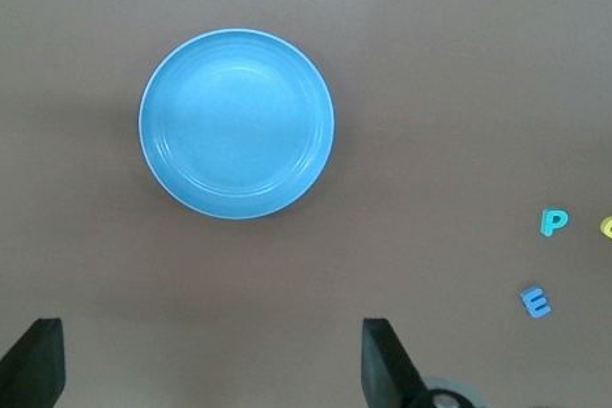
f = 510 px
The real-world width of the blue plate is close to 0.195 m.
